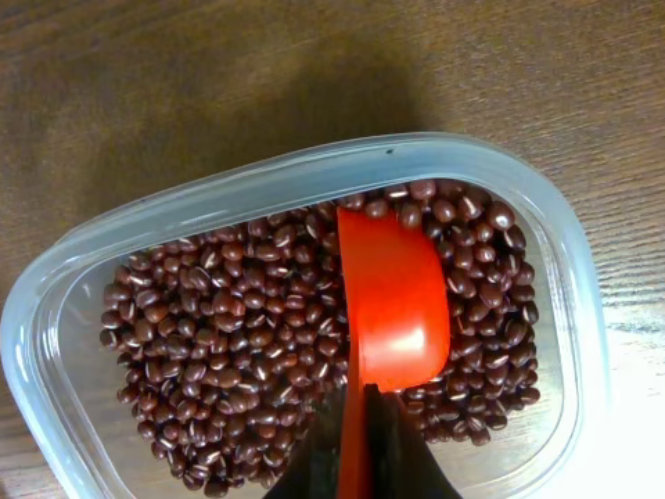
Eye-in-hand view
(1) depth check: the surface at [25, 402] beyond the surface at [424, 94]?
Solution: No.
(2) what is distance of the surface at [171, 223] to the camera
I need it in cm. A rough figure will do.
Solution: 12 cm.
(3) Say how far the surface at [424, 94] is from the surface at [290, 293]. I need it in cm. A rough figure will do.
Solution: 9 cm.
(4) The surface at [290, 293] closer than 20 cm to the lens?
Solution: Yes.
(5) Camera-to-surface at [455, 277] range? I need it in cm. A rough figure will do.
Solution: 13 cm.
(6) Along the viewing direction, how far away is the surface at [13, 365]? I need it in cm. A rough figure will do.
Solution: 13 cm.
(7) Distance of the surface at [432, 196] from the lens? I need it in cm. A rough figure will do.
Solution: 13 cm.
